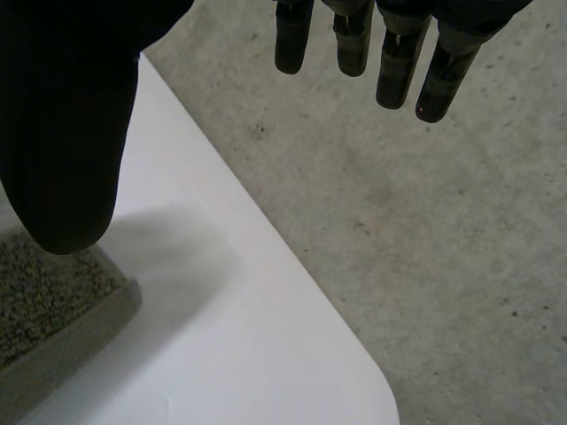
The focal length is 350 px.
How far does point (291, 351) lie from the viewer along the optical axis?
13.48 inches

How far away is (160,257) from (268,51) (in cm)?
36.8

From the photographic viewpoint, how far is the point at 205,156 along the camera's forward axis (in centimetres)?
49.5

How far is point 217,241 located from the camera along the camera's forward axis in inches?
14.33

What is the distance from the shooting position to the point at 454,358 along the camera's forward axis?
0.520 metres

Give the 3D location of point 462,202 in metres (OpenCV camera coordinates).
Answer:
(0.255, -0.010, 0.485)

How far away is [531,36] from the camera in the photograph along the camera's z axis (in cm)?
43.8

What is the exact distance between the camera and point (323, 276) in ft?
1.778

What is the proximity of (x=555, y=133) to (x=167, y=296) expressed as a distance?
50.8cm

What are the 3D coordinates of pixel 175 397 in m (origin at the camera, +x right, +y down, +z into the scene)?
(-0.058, 0.105, 0.194)

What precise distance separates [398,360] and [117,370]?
1.561 feet

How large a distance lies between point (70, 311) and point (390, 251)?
0.439 metres

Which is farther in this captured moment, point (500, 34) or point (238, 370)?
point (500, 34)

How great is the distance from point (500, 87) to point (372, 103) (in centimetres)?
16.4

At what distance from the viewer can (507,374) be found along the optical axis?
0.508 m

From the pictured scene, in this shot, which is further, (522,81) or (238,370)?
(522,81)

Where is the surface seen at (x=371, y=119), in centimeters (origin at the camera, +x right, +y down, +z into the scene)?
(12.9, -12.7, 49.3)

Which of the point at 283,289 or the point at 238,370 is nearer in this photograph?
the point at 238,370

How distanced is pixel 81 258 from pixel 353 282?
42.0 cm

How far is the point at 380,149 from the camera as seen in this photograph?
0.496m

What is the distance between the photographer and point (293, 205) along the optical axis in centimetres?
53.5
